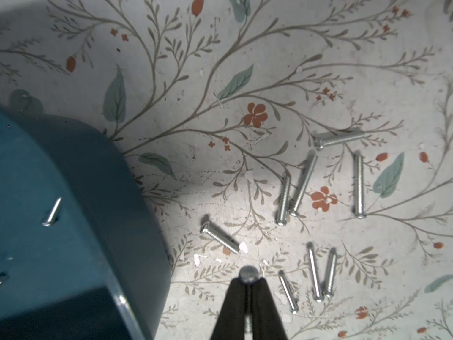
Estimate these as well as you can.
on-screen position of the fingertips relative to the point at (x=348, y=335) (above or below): above
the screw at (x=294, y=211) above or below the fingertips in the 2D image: above
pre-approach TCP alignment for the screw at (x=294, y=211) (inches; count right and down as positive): [1.2, -0.1]
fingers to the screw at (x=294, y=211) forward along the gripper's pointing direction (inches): 2.2
